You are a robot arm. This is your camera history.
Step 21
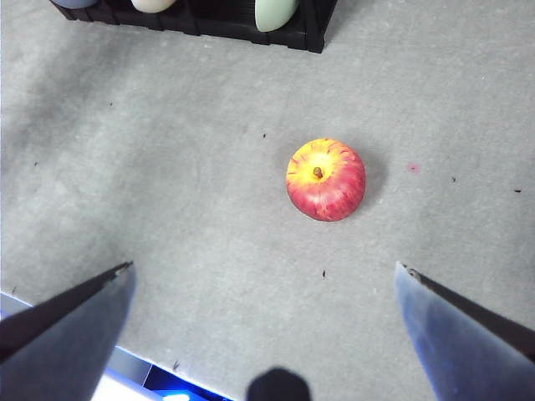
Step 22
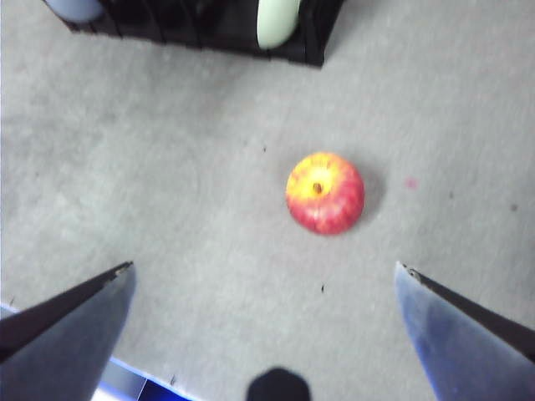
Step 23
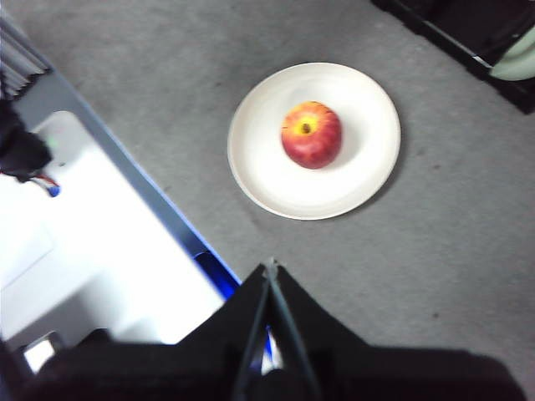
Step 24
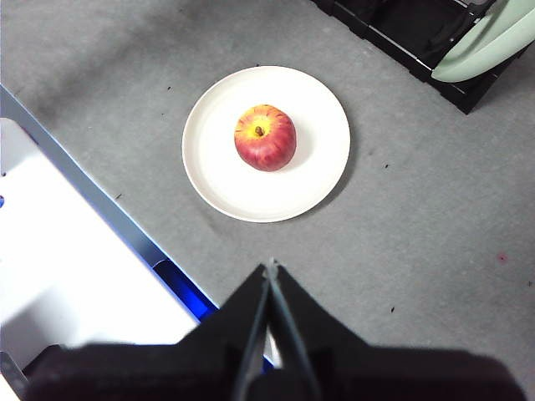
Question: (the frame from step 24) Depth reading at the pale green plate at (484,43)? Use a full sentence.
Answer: The camera is separated from the pale green plate at (484,43) by 13.2 inches.

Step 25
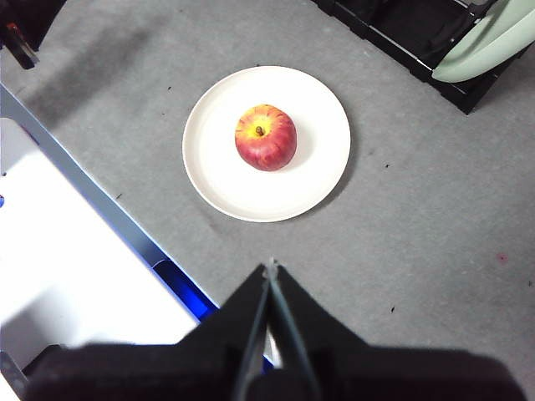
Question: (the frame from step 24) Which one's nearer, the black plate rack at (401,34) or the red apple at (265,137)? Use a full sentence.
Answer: Comparing the black plate rack at (401,34) with the red apple at (265,137), the nearer to the camera is the red apple.

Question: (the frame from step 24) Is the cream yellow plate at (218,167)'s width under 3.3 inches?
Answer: Nope.

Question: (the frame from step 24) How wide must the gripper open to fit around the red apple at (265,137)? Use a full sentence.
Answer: A grasp on the red apple at (265,137) requires a jaw opening of about 2.7 inches.

